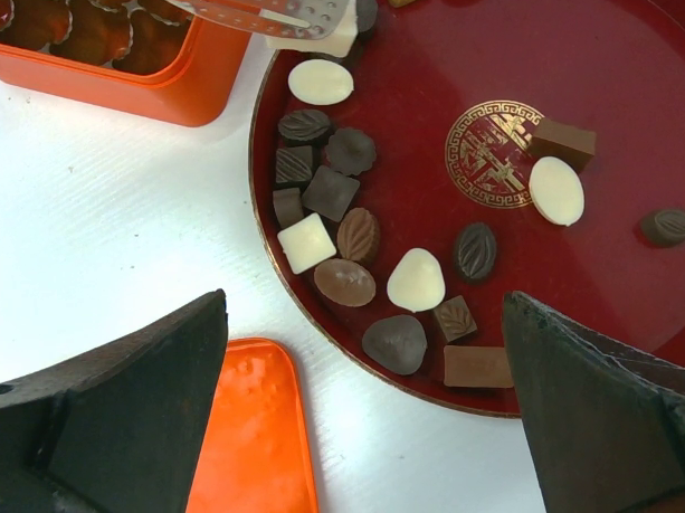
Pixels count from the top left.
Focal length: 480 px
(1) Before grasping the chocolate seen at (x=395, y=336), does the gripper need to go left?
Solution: No
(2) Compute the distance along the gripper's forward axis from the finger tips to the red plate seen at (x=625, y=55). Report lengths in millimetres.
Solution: Measured along the approach axis, the fingertips are short of the red plate seen at (x=625, y=55) by 201 millimetres.
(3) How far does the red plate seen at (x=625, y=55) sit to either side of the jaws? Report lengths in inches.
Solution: The lateral move that lines the hand up with the red plate seen at (x=625, y=55) is 6.4 inches to the right.
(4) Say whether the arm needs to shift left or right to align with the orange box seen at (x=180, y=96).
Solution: The orange box seen at (x=180, y=96) is positioned to the gripper's left.
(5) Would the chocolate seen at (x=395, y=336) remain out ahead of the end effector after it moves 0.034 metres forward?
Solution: Yes
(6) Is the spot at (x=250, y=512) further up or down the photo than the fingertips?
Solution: In the photo, the spot at (x=250, y=512) appears further down.
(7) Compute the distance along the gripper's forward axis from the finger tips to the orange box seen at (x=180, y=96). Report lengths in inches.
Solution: Depth-wise, along the approach, the orange box seen at (x=180, y=96) lies in front of the fingers by 6.7 inches.
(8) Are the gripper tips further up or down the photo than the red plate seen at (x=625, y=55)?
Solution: In the photo, the gripper tips appear further down.
